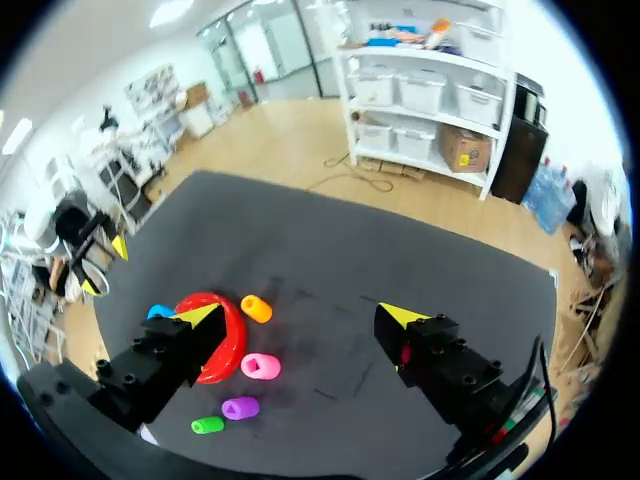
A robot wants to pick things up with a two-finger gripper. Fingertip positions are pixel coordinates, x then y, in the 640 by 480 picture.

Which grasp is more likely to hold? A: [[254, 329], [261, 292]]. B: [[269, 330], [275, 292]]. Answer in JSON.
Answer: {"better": "A", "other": "slips"}

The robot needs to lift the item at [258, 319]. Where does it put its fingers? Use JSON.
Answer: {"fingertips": [[250, 323], [267, 297]]}

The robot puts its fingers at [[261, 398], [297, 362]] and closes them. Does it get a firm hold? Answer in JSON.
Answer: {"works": false, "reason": "slips"}

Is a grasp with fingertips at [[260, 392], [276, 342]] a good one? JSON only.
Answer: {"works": true}

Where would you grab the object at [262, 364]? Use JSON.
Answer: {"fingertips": [[262, 384], [264, 348]]}

